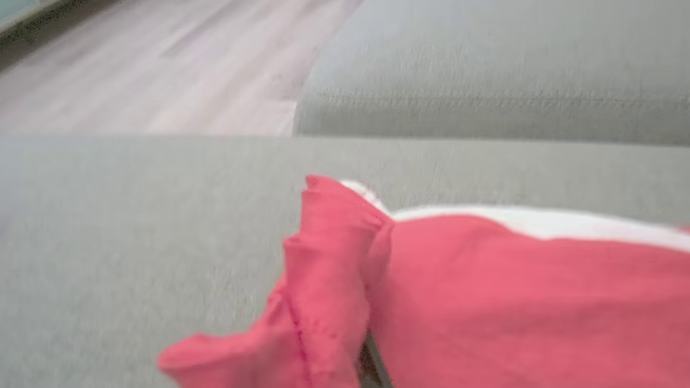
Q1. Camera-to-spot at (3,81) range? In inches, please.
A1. 72 inches

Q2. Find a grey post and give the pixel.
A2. not in view

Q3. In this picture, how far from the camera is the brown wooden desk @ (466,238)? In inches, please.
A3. no brown wooden desk visible

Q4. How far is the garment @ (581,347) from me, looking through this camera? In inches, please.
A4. 6 inches

